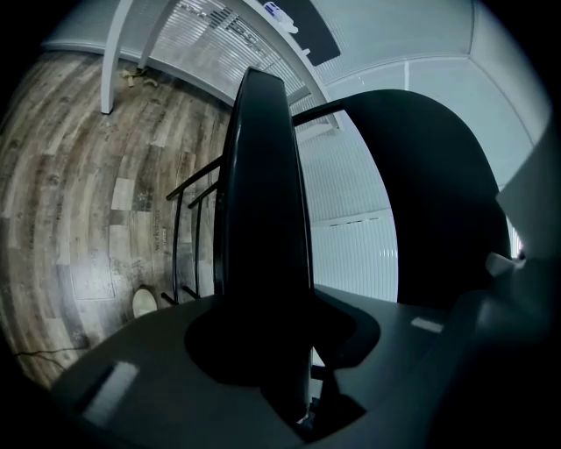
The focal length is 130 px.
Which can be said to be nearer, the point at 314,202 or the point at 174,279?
the point at 174,279

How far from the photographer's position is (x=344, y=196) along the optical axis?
745 mm

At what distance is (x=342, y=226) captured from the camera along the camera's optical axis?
0.748 meters

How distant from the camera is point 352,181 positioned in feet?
2.345

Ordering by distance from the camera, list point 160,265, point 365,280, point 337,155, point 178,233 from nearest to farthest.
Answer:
point 160,265, point 178,233, point 365,280, point 337,155

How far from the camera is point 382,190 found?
61.1cm

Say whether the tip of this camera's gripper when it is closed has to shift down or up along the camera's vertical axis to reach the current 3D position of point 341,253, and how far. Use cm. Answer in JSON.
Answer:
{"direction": "down", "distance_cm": 13.5}

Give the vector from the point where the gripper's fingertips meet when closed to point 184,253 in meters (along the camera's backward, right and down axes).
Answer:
(-0.461, -0.478, 0.102)

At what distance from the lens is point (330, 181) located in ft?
2.642

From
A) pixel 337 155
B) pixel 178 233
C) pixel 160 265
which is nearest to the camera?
pixel 160 265

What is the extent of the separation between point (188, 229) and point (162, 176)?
1.009 ft

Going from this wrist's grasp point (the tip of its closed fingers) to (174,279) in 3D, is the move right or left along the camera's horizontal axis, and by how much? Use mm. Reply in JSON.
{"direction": "left", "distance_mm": 497}

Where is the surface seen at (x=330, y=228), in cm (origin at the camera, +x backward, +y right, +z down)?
(-79.6, 32.4, 3.5)

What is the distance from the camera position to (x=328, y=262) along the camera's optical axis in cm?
78.9

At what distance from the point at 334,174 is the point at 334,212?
0.253 m

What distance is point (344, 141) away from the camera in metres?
0.739

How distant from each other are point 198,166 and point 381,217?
1.092m

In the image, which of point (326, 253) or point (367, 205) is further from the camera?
point (326, 253)

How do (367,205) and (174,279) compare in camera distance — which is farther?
(367,205)

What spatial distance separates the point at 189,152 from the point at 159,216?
42.0cm

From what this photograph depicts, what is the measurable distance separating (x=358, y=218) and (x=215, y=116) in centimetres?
126.0

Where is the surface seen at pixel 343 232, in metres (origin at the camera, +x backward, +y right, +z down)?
(-0.743, 0.388, 0.060)

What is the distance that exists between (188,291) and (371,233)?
990 mm

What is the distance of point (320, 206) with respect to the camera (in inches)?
33.19

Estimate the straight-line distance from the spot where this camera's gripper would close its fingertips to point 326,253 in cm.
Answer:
76.7

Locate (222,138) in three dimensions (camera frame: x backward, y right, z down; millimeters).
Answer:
(-845, -419, -627)

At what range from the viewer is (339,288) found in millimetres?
730
